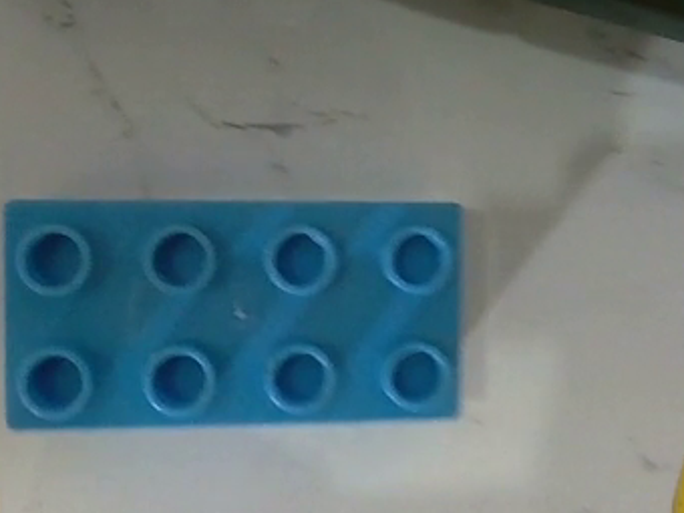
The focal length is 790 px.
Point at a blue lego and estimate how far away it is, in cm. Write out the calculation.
Position in the image: (155, 314)
Endpoints: (7, 314), (459, 314)
Apparent size = 459 − 7 = 452 px
Physical size ≈ 6.2 cm
Depth = focal length × physical size ÷ apparent size = 790 × 6.2 ÷ 452 = 10.8 cm
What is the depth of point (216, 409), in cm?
10.6
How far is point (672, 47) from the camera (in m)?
0.136
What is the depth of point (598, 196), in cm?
13.5
